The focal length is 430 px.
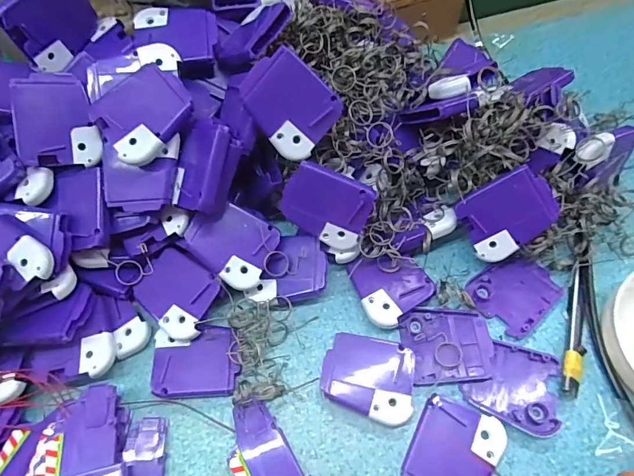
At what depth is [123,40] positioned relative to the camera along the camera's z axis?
12.53 inches

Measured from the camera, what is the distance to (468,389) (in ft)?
0.962

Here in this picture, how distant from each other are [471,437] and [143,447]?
0.212 meters

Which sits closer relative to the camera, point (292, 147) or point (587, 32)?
point (292, 147)

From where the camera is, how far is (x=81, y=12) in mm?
320

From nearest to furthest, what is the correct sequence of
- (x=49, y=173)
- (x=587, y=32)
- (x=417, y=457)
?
(x=417, y=457)
(x=49, y=173)
(x=587, y=32)

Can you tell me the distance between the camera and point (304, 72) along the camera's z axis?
27.7cm

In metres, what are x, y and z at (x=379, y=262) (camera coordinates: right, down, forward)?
(0.047, 0.018, 0.318)

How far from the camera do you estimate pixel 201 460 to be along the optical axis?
0.284 meters

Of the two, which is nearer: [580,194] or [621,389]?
[621,389]

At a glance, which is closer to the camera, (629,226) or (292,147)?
(292,147)

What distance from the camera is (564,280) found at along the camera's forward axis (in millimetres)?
319

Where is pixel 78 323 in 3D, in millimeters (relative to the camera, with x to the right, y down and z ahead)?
(-163, 58, 293)

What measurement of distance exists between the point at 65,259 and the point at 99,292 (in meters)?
0.039

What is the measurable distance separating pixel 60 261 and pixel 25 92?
0.113 metres

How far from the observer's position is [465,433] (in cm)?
27.6

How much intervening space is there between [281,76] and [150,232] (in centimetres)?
14.5

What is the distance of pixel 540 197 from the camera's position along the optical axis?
29.6 centimetres

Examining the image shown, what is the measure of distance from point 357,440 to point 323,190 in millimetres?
169

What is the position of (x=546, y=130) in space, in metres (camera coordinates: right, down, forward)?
(0.173, -0.081, 0.323)

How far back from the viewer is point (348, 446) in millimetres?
283

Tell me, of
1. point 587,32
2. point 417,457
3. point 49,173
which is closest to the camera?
point 417,457

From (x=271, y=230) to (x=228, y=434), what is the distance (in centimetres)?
14.3
